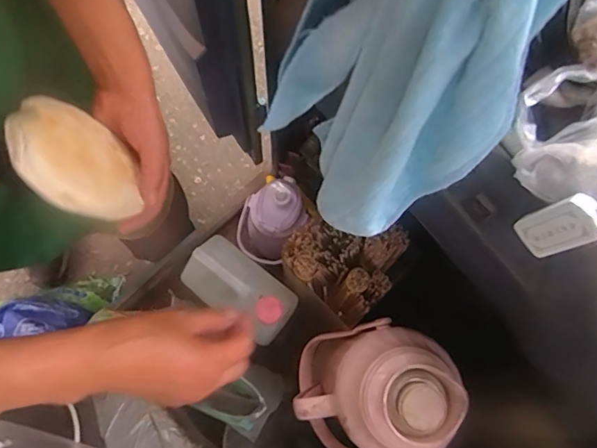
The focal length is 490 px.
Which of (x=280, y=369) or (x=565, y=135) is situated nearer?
(x=565, y=135)

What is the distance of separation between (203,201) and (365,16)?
929 mm

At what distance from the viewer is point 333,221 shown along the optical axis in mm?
388

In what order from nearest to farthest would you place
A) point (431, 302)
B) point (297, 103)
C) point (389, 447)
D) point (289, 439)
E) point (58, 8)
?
point (297, 103)
point (58, 8)
point (389, 447)
point (289, 439)
point (431, 302)

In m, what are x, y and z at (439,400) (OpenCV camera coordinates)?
(0.131, 0.165, 0.459)

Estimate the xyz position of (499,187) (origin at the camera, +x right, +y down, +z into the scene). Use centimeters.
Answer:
(14.6, -2.7, 35.8)

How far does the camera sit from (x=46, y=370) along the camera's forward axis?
0.306 metres

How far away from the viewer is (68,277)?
3.517 ft

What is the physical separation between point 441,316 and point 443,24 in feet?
2.186

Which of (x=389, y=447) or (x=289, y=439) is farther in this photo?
(x=289, y=439)

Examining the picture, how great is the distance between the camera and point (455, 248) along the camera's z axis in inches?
17.88

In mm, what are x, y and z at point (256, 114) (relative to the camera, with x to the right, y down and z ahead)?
(-59, -153, 683)

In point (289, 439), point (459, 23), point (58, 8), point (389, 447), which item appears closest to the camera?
point (459, 23)

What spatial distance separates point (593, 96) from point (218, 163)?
927 millimetres

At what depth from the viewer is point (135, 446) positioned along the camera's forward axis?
478 mm

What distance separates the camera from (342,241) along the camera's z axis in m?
0.580

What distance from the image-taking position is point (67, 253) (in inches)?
42.46

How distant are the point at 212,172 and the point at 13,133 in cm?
80.6

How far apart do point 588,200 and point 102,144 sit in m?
0.367

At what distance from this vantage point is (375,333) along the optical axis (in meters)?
0.565

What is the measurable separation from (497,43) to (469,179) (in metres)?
0.213

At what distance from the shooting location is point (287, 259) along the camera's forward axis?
571 millimetres

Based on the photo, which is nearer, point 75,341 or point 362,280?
point 75,341
